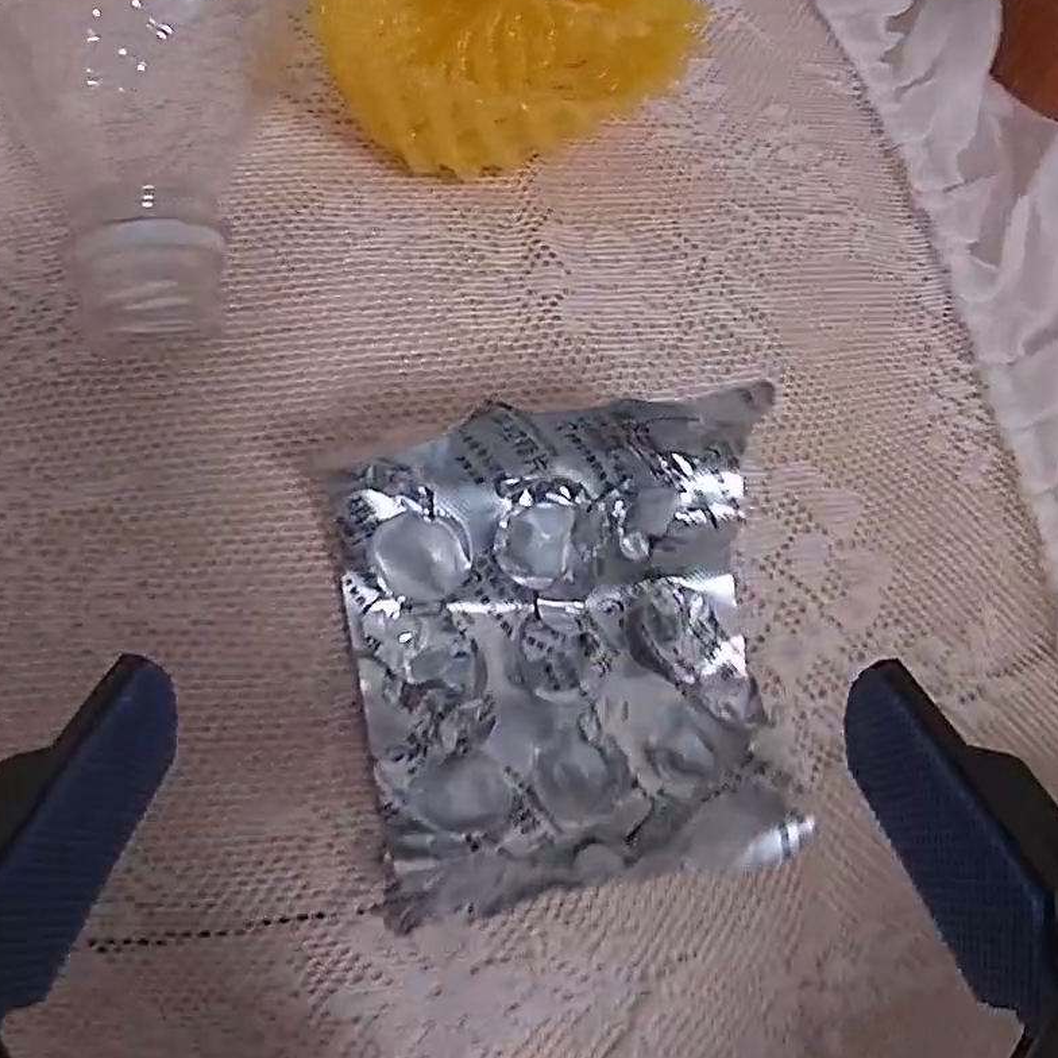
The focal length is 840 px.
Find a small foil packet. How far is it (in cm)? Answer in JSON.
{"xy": [564, 711], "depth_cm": 13.8}
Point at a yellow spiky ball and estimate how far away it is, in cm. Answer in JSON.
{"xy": [490, 4], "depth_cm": 14.4}
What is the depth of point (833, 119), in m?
0.204
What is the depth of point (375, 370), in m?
0.156
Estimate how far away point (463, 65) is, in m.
0.146
